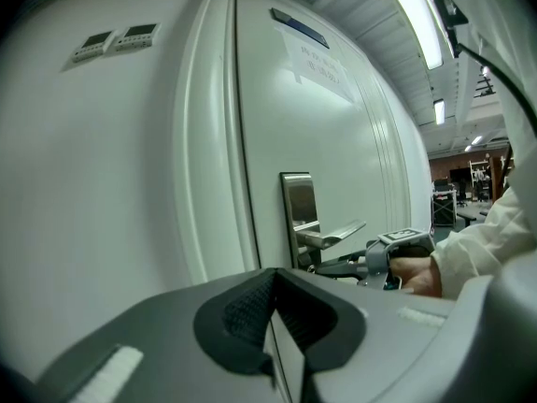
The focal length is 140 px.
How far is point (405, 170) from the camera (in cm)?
69.1
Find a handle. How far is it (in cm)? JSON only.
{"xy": [309, 238], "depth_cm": 24.0}
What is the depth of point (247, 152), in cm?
21.7
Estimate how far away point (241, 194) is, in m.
0.209
